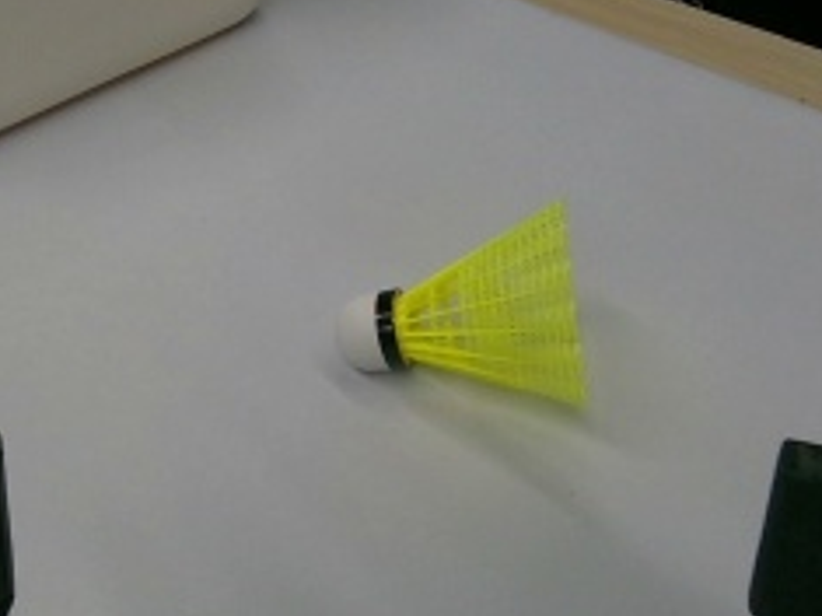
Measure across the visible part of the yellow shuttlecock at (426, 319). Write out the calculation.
Physical size: about 7.7 cm
Edges: (337, 330), (576, 303)
Size in pixels = sqrt((576 - 337)^2 + (330 - 303)^2) = 241 px
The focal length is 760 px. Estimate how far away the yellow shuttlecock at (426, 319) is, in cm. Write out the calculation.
Depth = focal length * physical size / size in pixels = 760 * 7.7 / 241 = 24.3 cm
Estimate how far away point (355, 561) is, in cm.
21.7
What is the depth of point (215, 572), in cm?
21.9
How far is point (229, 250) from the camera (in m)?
0.31
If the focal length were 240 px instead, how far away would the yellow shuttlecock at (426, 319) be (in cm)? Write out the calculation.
Depth = focal length * physical size / size in pixels = 240 * 7.7 / 241 = 7.7 cm
